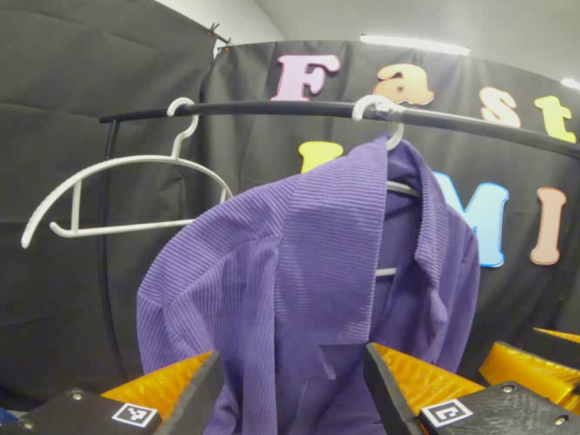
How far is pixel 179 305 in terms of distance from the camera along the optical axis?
20.1 centimetres

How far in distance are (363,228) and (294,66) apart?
1.162 m

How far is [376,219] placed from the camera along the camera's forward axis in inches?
8.29

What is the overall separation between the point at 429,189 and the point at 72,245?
3.223 ft

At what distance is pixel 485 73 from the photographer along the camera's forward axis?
83.9 cm

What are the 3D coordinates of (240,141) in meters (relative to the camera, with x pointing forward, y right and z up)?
(1.098, -0.205, 0.355)

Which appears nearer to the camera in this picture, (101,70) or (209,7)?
(101,70)

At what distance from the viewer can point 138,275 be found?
3.119 feet

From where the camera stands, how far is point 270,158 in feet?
3.488

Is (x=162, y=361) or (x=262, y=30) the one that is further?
(x=262, y=30)

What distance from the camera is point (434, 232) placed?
0.764 ft

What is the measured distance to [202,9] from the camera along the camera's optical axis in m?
1.237

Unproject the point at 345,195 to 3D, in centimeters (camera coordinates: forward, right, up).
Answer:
(21.7, 4.4, 1.9)

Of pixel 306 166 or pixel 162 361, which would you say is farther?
pixel 306 166

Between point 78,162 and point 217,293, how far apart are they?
832 mm

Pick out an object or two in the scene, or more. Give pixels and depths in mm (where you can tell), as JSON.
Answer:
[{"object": "black rail", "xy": [269, 108], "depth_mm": 309}, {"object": "purple shirt", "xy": [303, 286], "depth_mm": 228}, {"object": "empty white hanger", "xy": [120, 181]}]

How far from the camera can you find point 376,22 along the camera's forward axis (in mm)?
2009

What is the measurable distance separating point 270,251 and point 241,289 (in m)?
0.050
